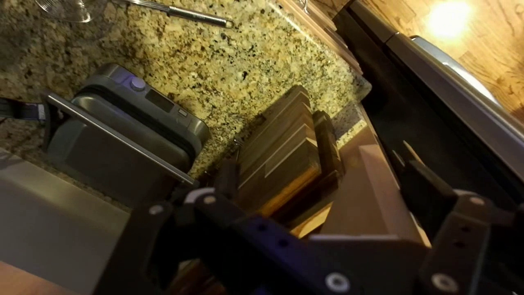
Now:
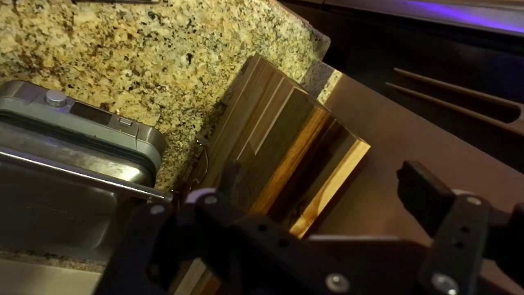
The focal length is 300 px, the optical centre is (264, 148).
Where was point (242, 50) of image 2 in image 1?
[289, 78]
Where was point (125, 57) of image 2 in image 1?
[195, 63]
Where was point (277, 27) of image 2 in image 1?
[325, 67]
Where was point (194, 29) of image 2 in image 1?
[254, 54]
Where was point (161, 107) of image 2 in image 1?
[213, 107]
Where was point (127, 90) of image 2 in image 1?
[191, 87]
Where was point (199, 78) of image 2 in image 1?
[249, 92]
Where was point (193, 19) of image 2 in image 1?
[255, 45]
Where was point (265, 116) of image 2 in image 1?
[281, 149]
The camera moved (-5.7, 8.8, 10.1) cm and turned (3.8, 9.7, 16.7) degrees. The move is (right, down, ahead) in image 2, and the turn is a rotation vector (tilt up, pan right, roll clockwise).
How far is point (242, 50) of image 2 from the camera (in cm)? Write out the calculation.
In image 1: (289, 78)
Lens distortion: small
Corrected for the turn = (289, 78) rotated by (-3.8, -9.7, -16.7) degrees = (221, 101)
Disparity in y = 101 - 50 = 51 px
Pixels from centre = 101 - 148 = -47 px
Depth = (focal length * move down - pixels from centre * move ahead) / disparity = (300 * 8.8 - (-47) * 10.1) / 51 = (2640 - (-474.7)) / 51 = 3114.7 / 51 = 61.1 cm
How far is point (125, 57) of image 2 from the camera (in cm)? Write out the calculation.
In image 1: (195, 63)
Lens distortion: small
Corrected for the turn = (195, 63) rotated by (-3.8, -9.7, -16.7) degrees = (121, 111)
Disparity in y = 111 - 57 = 54 px
Pixels from centre = 111 - 148 = -37 px
Depth = (focal length * move down - pixels from centre * move ahead) / disparity = (300 * 8.8 - (-37) * 10.1) / 54 = (2640 - (-373.7)) / 54 = 3013.7 / 54 = 55.8 cm
